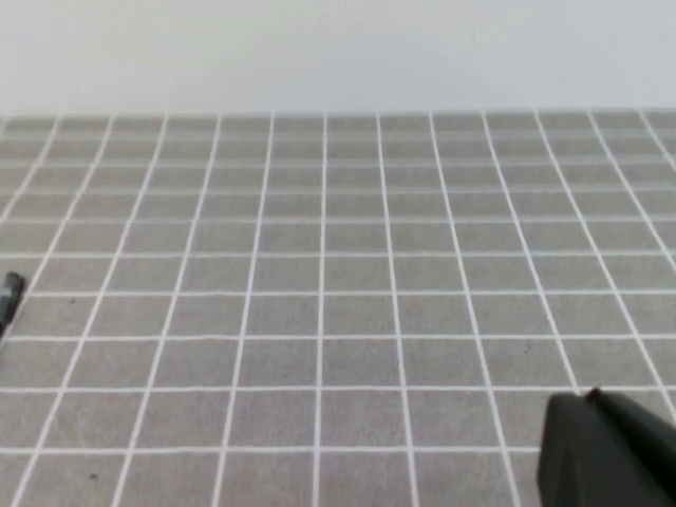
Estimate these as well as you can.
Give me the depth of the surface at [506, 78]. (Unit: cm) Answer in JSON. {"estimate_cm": 59.1}
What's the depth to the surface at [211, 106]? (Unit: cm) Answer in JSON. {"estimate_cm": 60.7}
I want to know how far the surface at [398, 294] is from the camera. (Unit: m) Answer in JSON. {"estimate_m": 0.450}
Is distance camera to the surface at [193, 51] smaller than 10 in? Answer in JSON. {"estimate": false}
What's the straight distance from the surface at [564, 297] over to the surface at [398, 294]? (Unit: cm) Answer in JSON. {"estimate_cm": 11.4}
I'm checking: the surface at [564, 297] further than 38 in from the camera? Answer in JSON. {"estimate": false}
